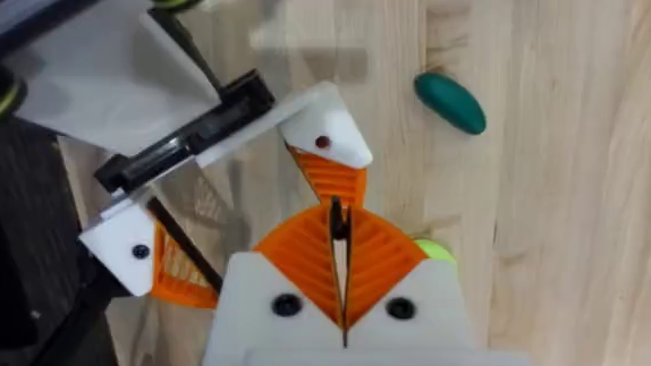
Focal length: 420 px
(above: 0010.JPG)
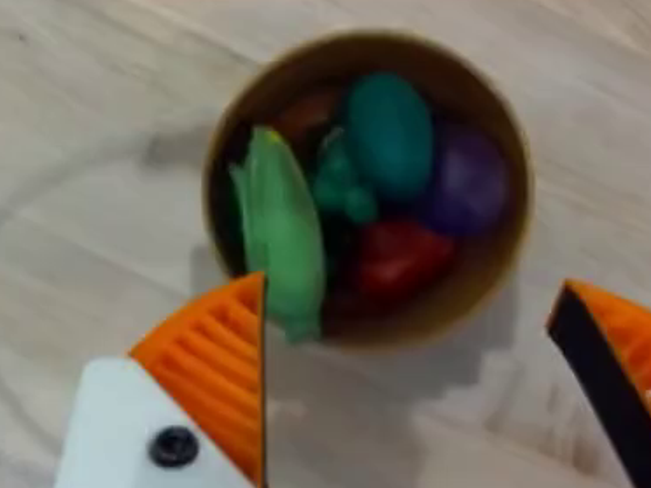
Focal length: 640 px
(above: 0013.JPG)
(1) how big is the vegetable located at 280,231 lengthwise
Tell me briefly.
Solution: 104 millimeters.
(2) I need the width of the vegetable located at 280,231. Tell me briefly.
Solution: I'd put it at 37 millimeters.
